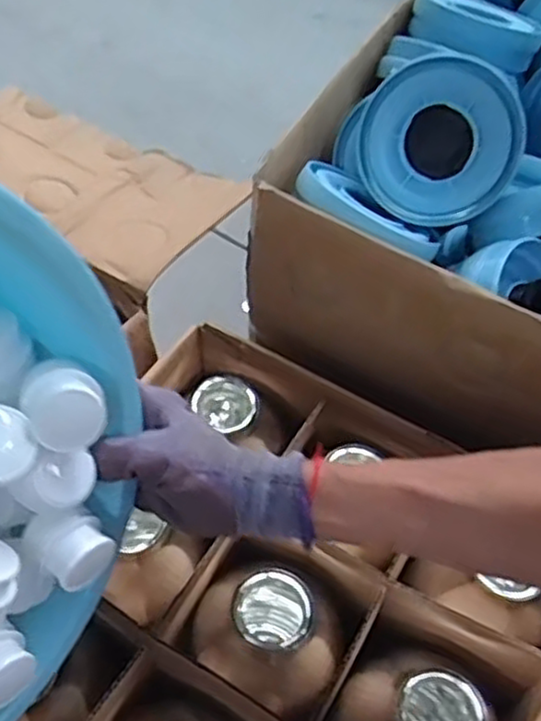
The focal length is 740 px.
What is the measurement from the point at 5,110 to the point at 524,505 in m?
0.69

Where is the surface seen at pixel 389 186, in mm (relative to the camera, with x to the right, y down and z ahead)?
(99, -145, 633)

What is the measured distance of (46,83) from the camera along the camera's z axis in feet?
4.22

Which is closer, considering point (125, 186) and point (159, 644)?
point (159, 644)

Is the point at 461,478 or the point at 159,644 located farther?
the point at 159,644

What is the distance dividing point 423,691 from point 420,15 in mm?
621

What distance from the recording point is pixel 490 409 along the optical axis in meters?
0.59

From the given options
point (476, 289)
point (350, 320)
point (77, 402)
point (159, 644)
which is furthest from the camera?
point (350, 320)

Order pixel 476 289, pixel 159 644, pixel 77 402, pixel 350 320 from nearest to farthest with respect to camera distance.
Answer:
pixel 77 402, pixel 159 644, pixel 476 289, pixel 350 320

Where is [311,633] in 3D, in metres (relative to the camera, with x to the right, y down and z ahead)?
(0.028, 0.193, 0.517)

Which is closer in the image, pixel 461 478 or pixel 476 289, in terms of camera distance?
pixel 461 478

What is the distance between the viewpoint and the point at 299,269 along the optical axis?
61.7 cm

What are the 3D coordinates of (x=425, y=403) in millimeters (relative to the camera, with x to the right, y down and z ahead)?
(129, 37, 630)

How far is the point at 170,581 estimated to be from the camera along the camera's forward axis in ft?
1.78

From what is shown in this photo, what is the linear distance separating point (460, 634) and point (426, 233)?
32.0cm

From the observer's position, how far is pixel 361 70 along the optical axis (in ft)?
2.37

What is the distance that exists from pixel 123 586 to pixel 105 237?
1.015 ft

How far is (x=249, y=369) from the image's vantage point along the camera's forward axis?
2.072 ft

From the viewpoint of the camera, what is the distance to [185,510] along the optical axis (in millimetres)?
428

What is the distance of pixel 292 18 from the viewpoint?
1.46m

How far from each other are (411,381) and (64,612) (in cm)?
32.8

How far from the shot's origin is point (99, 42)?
136.8cm

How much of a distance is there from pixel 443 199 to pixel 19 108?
0.48m
